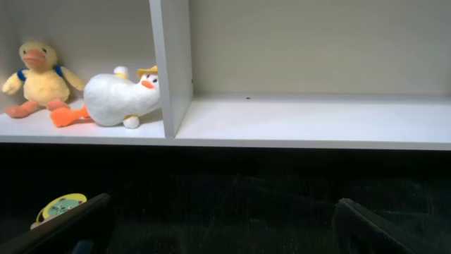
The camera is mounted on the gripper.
Suppose the planner mirrors the frame horizontally. Which side, left or right, holds the white plush duck located at (120,99)? -> Right
Turn the picture a full 360 degrees. Is the white plush duck located at (120,99) now to the left or right of the yellow duck located at (46,89)? -> Right
Going by the picture, should the yellow duck located at (46,89) be shifted right or left to make it less off-centre? -> Right
